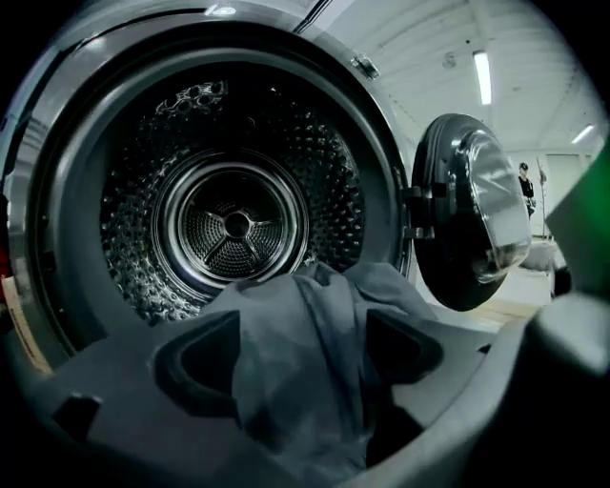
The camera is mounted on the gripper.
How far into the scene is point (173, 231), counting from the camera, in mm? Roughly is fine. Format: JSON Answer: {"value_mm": 376}
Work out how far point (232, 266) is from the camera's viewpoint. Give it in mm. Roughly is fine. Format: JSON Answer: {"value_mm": 503}
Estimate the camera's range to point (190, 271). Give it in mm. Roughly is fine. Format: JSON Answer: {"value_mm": 406}
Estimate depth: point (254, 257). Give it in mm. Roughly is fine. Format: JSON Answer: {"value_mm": 548}
